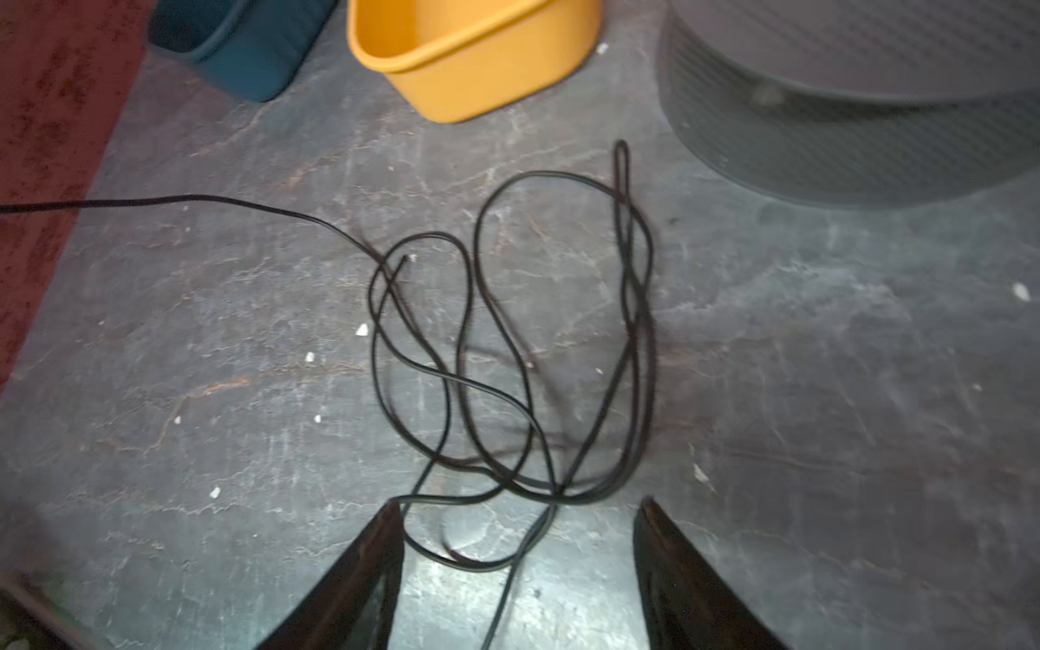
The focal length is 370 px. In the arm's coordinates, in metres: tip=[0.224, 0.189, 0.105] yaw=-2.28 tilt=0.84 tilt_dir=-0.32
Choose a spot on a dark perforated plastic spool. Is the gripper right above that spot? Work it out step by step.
Dark perforated plastic spool: at (879, 50)
Where the gripper would land: (588, 480)
Offset right in the image ≈ 0.120 m
Offset up in the image ≈ 0.136 m
Image right, in the arm's axes = (cos(yaw), sin(yaw)) = (cos(-2.28), sin(-2.28)) = (-0.651, -0.759)
Image up, in the arm's axes = (-sin(yaw), cos(yaw)) = (0.759, -0.651)
Move = offset right × image right + offset up × image up = 0.120 × (-0.651, -0.759) + 0.136 × (0.759, -0.651) = (0.025, -0.180) m
Goal = tip + move = (0.224, 0.189) + (0.025, -0.180) = (0.249, 0.009) m
Distance to move = √(0.025² + (-0.180)²) = 0.182 m
Lined up (within 0.02 m)? 0.182 ≥ 0.02, so no
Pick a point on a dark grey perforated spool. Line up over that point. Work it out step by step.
Dark grey perforated spool: at (810, 150)
Where the gripper would land: (588, 480)
Offset right in the image ≈ 0.120 m
Offset up in the image ≈ 0.147 m
Image right, in the arm's axes = (cos(yaw), sin(yaw)) = (cos(-2.28), sin(-2.28)) = (-0.651, -0.759)
Image up, in the arm's axes = (-sin(yaw), cos(yaw)) = (0.759, -0.651)
Move = offset right × image right + offset up × image up = 0.120 × (-0.651, -0.759) + 0.147 × (0.759, -0.651) = (0.033, -0.187) m
Goal = tip + move = (0.224, 0.189) + (0.033, -0.187) = (0.257, 0.002) m
Distance to move = √(0.033² + (-0.187)²) = 0.190 m
Lined up already (within 0.02 m)? 0.190 ≥ 0.02, so no
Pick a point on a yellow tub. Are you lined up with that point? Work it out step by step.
Yellow tub: at (463, 55)
Where the gripper would land: (588, 480)
Offset right in the image ≈ -0.046 m
Offset up in the image ≈ 0.216 m
Image right, in the arm's axes = (cos(yaw), sin(yaw)) = (cos(-2.28), sin(-2.28)) = (-0.651, -0.759)
Image up, in the arm's axes = (-sin(yaw), cos(yaw)) = (0.759, -0.651)
Move = offset right × image right + offset up × image up = -0.046 × (-0.651, -0.759) + 0.216 × (0.759, -0.651) = (0.194, -0.106) m
Goal = tip + move = (0.224, 0.189) + (0.194, -0.106) = (0.418, 0.083) m
Distance to move = √(0.194² + (-0.106)²) = 0.221 m
Lined up (within 0.02 m)? 0.221 ≥ 0.02, so no
